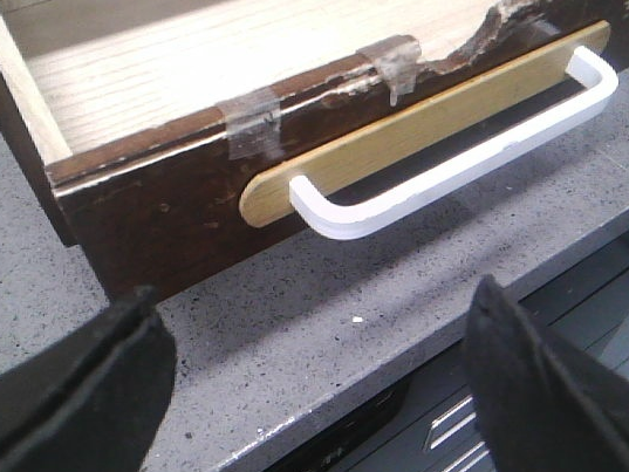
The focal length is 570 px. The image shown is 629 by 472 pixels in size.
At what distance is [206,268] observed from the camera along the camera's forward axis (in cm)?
23.2

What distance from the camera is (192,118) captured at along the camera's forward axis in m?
0.184

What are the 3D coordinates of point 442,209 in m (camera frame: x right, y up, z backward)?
(0.090, 0.019, -0.403)

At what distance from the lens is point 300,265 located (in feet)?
1.236

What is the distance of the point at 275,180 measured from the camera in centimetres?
21.2

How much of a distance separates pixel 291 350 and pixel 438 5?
9.03 inches

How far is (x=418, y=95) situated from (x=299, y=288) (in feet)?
0.572

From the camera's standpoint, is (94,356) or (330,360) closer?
(94,356)

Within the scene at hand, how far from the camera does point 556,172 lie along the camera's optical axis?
1.375 feet

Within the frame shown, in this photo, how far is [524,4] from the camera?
0.226m

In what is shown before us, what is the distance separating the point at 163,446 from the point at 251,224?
152 millimetres

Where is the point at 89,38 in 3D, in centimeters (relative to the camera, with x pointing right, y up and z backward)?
(-13.0, 11.5, -33.0)

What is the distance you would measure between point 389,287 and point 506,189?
122 mm

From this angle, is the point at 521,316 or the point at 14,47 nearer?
the point at 521,316

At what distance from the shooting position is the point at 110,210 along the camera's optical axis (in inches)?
7.18

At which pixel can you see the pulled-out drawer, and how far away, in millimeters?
[180,196], 195 millimeters

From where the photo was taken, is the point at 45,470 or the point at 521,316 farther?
the point at 521,316

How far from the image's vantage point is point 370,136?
22.2cm
